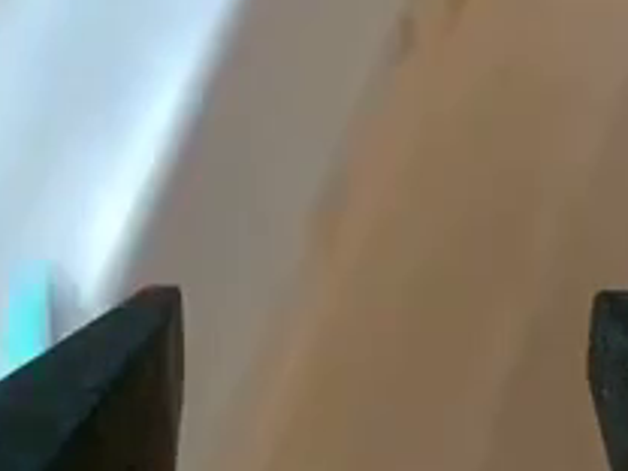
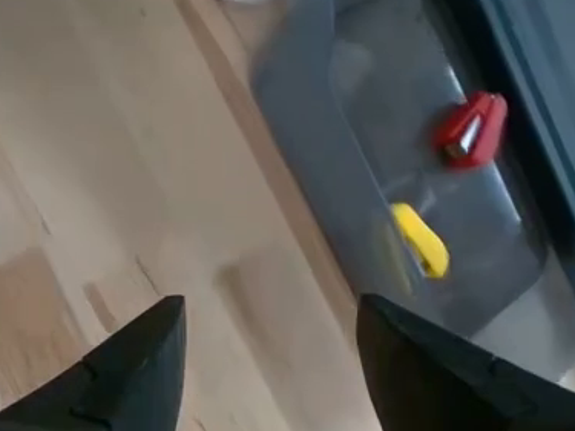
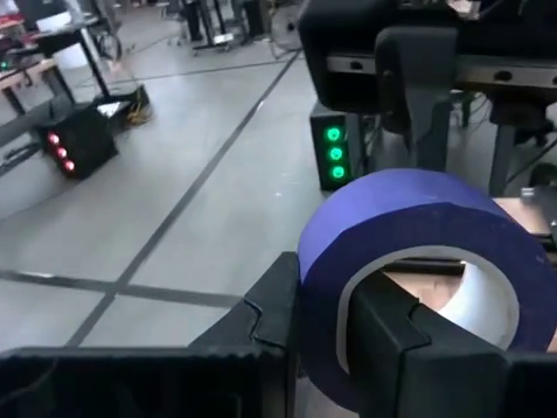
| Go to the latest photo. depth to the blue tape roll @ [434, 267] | 54.4 cm. |
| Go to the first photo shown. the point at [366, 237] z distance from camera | 23.9 cm. |
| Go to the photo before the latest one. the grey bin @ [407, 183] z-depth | 25.3 cm. |
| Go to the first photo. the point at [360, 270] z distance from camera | 23.8 cm. |
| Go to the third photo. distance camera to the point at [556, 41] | 14.0 cm. |
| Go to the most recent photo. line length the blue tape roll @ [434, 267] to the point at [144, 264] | 178.7 cm. |
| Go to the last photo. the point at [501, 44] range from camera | 14.6 cm. |
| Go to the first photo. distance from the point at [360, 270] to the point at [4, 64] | 13.0 cm. |
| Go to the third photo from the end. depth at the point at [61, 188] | 27.4 cm. |
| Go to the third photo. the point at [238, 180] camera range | 254.6 cm. |
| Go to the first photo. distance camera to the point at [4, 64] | 28.9 cm. |
